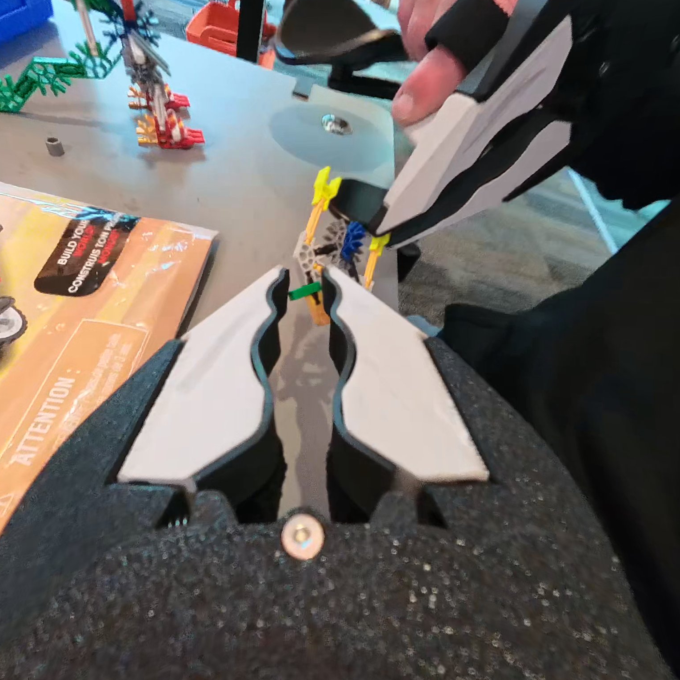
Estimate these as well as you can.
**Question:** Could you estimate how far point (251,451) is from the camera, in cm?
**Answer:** 6.9 cm

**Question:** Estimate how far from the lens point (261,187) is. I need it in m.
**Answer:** 0.276 m

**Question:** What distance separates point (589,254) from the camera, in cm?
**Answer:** 183.2 cm

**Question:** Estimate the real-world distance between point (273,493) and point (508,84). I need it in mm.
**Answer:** 198 mm

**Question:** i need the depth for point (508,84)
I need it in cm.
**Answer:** 13.4 cm

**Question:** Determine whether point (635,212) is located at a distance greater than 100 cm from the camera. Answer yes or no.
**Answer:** yes

